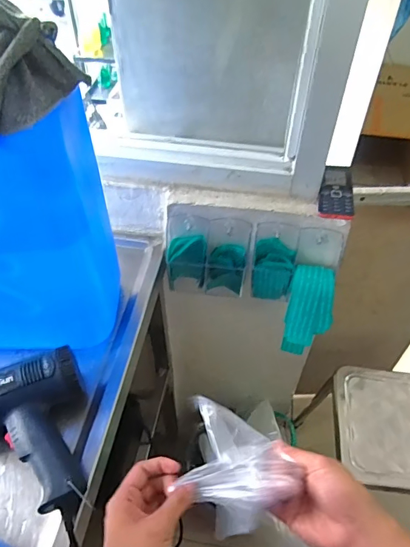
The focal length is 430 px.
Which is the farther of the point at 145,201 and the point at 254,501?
the point at 145,201

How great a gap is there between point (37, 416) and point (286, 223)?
1.454 feet

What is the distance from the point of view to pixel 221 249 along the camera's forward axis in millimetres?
708

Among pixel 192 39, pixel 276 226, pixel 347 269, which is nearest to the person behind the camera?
pixel 192 39

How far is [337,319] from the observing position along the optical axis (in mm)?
1162

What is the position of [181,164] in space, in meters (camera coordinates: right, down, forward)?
(-0.037, -0.173, 0.686)

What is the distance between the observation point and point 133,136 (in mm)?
688

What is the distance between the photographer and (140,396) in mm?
1182

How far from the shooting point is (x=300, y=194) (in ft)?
2.22

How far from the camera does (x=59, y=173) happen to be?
42.3 centimetres

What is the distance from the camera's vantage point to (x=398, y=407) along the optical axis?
1020 mm

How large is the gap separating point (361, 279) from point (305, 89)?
0.58m

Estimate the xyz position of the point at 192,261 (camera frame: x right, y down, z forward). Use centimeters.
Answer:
(-2.1, -2.0, 72.2)

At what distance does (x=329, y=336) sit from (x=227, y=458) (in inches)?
34.18

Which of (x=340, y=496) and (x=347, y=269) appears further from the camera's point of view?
(x=347, y=269)

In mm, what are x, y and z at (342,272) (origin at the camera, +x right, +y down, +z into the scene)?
(326, -2, 1026)

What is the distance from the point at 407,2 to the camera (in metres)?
1.57

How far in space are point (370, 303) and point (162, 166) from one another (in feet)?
2.25

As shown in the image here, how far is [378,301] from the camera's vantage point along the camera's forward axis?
43.60 inches

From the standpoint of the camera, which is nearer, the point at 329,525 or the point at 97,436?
the point at 329,525

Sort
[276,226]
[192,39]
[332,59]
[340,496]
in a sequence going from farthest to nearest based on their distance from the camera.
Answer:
[276,226] > [192,39] > [332,59] > [340,496]

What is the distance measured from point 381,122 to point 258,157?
1.56 meters
